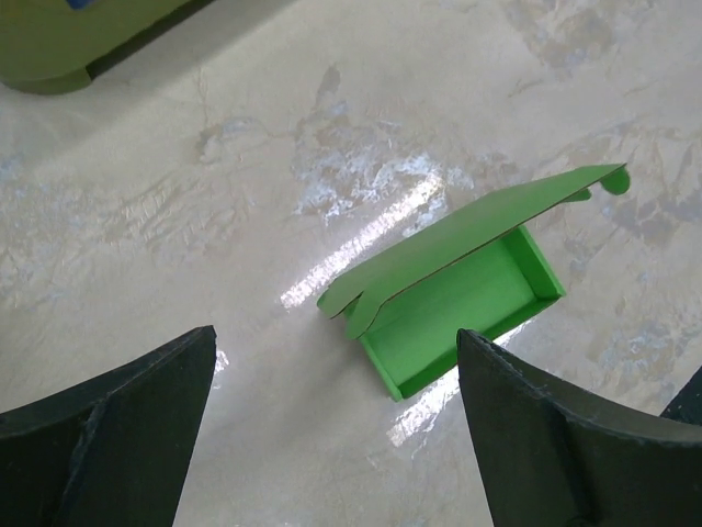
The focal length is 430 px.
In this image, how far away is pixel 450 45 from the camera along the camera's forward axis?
32.8cm

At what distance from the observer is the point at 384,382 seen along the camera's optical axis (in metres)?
0.254

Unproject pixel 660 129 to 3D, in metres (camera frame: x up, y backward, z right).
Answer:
(0.109, -0.333, 0.239)

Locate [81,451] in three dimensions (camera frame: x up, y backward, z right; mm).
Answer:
(-33, -75, -49)

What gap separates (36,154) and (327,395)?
0.249 meters

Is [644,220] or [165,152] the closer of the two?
[165,152]

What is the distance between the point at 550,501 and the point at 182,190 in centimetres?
27.5

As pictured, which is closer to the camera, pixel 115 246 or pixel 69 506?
pixel 69 506

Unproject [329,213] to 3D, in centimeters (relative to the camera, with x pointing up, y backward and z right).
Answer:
(3.7, -29.3, -1.9)

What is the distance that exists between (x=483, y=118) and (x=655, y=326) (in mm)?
195

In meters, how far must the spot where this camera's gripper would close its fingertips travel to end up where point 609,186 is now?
0.147

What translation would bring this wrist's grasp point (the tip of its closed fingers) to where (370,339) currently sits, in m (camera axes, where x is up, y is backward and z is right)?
(-0.023, -0.129, 0.016)

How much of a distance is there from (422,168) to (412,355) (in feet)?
0.430

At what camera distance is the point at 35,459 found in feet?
0.210

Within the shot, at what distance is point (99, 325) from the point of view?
26.4cm

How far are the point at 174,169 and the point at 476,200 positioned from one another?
20.4 centimetres

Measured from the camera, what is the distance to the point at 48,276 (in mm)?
267

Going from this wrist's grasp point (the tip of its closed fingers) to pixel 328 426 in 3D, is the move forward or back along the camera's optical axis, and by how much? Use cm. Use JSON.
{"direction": "forward", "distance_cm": 11.8}

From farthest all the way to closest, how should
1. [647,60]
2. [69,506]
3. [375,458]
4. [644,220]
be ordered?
1. [647,60]
2. [644,220]
3. [375,458]
4. [69,506]

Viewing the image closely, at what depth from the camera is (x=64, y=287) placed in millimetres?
267

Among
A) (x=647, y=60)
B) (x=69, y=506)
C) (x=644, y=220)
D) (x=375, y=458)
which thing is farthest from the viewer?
(x=647, y=60)

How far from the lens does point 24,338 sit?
0.259 meters

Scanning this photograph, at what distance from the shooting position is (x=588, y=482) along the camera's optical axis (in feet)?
0.215

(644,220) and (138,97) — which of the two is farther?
(644,220)

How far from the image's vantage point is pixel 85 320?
264 mm

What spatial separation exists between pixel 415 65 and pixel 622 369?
0.265 meters

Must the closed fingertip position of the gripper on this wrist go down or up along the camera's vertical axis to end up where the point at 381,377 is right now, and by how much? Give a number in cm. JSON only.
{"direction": "down", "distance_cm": 4.1}
